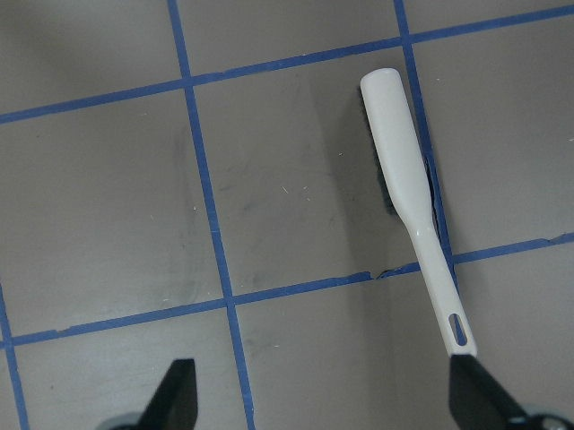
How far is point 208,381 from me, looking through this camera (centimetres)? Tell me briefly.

The distance between the lens and point 208,381 is 44.7 cm.

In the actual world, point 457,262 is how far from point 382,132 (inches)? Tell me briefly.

In the real scene, point 457,262 and point 382,132 are separated by 6.5 in, point to point.

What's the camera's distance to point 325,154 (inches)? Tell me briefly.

Point 325,154 is at a depth of 17.3 in.

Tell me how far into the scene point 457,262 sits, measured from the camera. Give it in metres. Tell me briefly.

Seen from the camera, point 457,262 lies at a depth of 0.441 m.

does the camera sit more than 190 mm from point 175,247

Yes

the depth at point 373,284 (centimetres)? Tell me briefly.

From where the picture was taken, point 373,284 is about 44.3 cm away.

